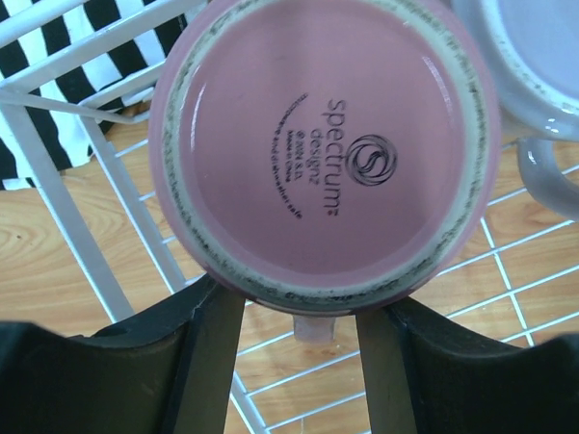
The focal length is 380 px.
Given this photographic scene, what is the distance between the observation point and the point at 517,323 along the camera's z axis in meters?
0.256

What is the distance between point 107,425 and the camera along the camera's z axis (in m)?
0.053

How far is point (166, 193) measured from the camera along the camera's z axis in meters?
0.087

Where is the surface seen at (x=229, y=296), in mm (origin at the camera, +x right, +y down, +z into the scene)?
(-18, 24, 115)

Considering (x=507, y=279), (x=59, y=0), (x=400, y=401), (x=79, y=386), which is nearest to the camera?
(x=79, y=386)

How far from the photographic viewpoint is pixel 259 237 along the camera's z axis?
88mm

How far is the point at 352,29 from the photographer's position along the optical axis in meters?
0.081

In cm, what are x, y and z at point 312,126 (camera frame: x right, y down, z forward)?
(0.5, -2.0, 8.4)

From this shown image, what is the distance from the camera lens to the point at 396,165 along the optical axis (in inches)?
3.33

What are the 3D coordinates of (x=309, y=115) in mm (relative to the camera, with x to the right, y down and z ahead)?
(5, -23, 84)

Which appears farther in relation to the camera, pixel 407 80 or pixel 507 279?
pixel 507 279

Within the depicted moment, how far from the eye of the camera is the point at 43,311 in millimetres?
277

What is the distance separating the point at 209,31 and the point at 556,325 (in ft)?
0.957

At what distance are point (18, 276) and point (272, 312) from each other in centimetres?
18.4

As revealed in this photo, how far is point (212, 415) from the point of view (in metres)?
0.098

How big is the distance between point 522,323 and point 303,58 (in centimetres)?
25.9

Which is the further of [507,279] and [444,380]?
[507,279]

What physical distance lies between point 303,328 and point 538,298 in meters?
0.204

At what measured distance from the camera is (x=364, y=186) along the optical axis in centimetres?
8.5

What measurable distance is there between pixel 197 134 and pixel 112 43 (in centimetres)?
8.6

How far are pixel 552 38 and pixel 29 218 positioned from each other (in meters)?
0.307

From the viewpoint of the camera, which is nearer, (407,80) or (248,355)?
(407,80)

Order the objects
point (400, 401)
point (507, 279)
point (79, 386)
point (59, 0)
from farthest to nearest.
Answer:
point (507, 279), point (59, 0), point (400, 401), point (79, 386)
